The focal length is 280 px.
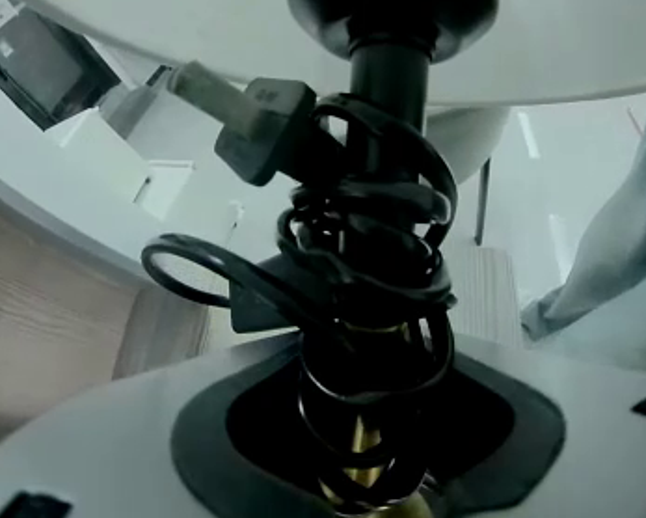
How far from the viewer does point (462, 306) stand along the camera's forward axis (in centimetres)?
23.1

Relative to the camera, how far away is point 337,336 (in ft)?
0.291

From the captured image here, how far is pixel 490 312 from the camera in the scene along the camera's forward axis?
222 mm

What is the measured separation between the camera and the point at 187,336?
31.4cm

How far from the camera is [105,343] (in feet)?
1.110

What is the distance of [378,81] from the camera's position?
7.8 cm

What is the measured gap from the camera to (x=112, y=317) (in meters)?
0.344

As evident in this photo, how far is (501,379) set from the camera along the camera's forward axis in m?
0.068
